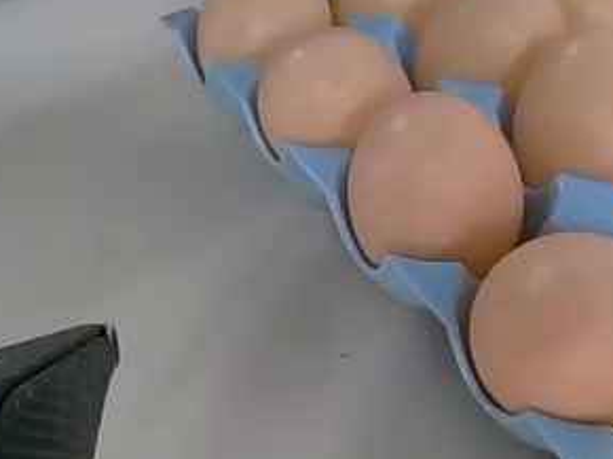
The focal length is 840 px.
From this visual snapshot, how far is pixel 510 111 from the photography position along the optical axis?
0.23m

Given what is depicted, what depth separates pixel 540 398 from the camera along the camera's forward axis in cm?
15.6

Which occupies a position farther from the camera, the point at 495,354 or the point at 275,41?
the point at 275,41

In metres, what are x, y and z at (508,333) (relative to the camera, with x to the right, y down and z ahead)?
(0.039, 0.020, 0.160)

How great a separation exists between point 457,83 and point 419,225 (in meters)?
0.06

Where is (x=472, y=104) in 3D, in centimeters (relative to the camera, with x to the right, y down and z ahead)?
(4.1, -3.0, 20.4)

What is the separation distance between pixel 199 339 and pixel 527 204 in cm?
8.7

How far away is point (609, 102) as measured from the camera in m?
0.21

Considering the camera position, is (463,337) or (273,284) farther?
(273,284)

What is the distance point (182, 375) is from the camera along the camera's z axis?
0.650 feet

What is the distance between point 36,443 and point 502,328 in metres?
0.10

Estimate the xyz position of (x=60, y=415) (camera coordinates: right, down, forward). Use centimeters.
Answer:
(-2.5, 1.9, 8.4)

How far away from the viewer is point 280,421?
18.7 centimetres

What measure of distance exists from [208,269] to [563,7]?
13.3 cm

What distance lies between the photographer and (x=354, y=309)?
0.697ft

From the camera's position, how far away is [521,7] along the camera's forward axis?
237mm

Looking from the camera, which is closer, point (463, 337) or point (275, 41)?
point (463, 337)

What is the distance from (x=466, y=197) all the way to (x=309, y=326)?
5.1 centimetres

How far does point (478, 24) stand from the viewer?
0.24 m

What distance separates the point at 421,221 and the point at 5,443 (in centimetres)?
13.2

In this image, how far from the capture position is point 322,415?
18.8cm
